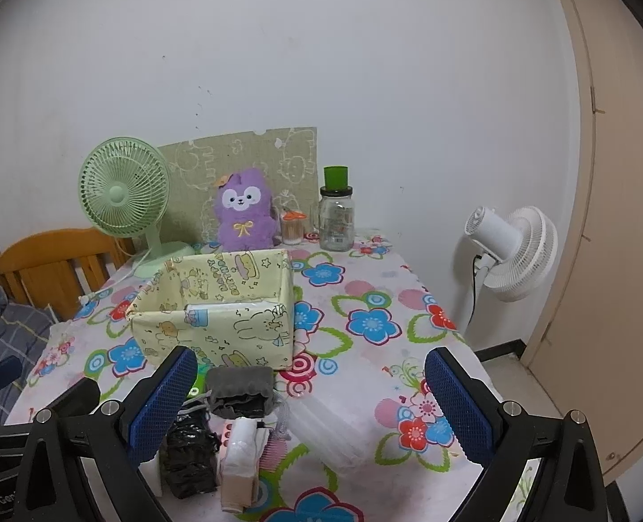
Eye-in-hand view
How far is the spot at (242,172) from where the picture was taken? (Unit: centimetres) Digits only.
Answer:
63.3
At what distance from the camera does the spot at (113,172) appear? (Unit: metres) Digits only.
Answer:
0.396
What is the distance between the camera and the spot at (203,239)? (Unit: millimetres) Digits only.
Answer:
711
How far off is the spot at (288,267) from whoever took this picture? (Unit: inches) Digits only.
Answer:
14.3
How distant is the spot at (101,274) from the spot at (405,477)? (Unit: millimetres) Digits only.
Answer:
933
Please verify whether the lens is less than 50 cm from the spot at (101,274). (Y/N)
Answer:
N
